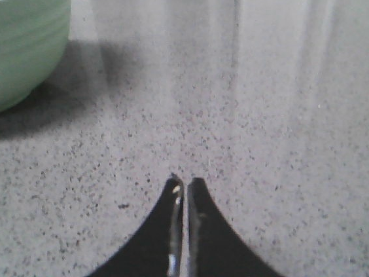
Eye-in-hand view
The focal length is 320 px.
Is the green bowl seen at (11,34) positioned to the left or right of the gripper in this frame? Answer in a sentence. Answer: Relative to the gripper, the green bowl seen at (11,34) is on the left.
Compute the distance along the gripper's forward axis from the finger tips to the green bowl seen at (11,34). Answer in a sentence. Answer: The along-axis distance from the fingertips to the green bowl seen at (11,34) works out to 0.118 m.
